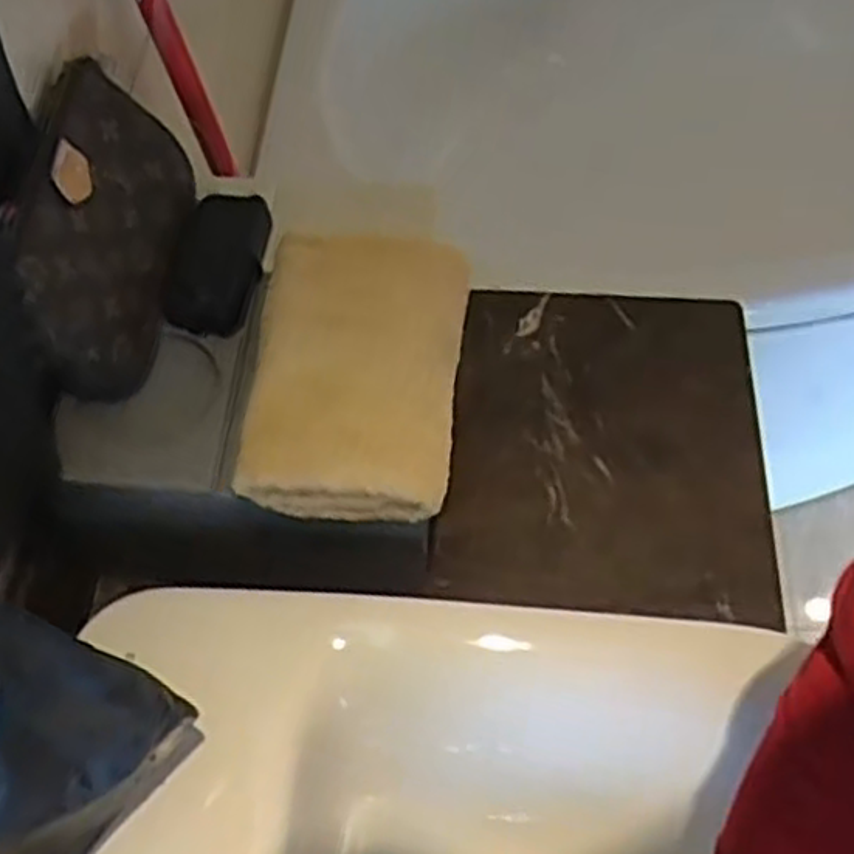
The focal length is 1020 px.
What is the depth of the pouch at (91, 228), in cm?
63.8
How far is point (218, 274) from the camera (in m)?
0.669
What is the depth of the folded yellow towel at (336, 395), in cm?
60.3
